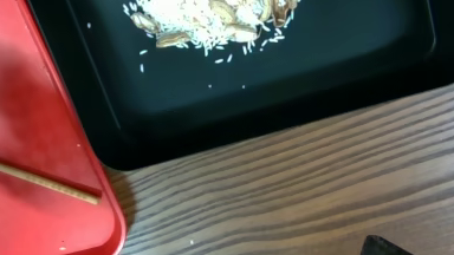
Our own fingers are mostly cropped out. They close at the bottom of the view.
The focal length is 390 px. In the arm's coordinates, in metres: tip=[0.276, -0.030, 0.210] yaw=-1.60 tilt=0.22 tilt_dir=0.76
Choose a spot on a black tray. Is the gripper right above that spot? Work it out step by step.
Black tray: pixel (383, 41)
Going straight down, the gripper lands at: (219, 83)
Offset right in the image ≈ 0.116 m
Offset up in the image ≈ 0.034 m
Image right, in the arm's axes = (cos(yaw), sin(yaw)) = (cos(-1.60), sin(-1.60)) = (-0.029, -1.000)
Image up, in the arm's axes = (-sin(yaw), cos(yaw)) = (1.000, -0.029)
Move = offset right × image right + offset up × image up = 0.116 × (-0.029, -1.000) + 0.034 × (1.000, -0.029) = (0.031, -0.117) m
New position = tip + move = (0.276, -0.030) + (0.031, -0.117) = (0.307, -0.147) m
Length of the move = √(0.031² + (-0.117)²) = 0.121 m
Lined up (within 0.02 m)? 0.121 ≥ 0.02, so no
